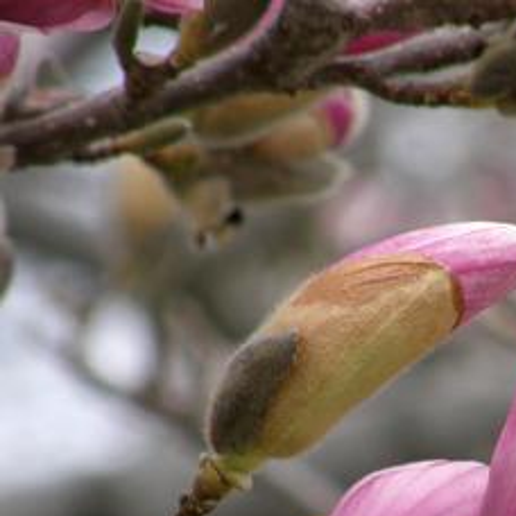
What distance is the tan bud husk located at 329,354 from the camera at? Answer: 384 mm
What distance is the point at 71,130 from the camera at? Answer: 421 mm
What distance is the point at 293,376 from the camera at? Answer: 384 mm
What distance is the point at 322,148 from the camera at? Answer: 468 mm
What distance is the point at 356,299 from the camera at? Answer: 388 mm
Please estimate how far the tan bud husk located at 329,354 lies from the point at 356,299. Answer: 8 mm
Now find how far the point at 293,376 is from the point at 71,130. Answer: 61 mm
